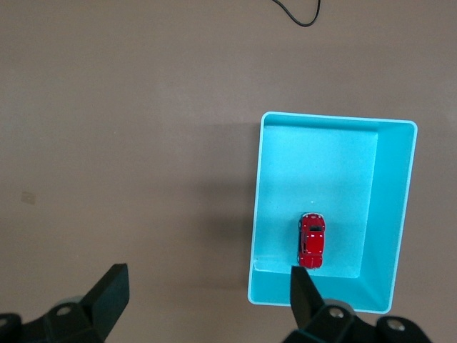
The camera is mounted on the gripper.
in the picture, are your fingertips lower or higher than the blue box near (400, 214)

lower

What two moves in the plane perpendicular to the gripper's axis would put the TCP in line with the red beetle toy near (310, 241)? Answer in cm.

15.7 cm right, 9.9 cm down

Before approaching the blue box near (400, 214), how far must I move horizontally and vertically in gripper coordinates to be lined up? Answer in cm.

28.5 cm right, 3.9 cm down

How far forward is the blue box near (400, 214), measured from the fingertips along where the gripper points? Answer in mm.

267 mm

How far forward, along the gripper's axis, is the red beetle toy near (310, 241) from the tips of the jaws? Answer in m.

0.316 m

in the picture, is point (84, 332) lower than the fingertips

yes

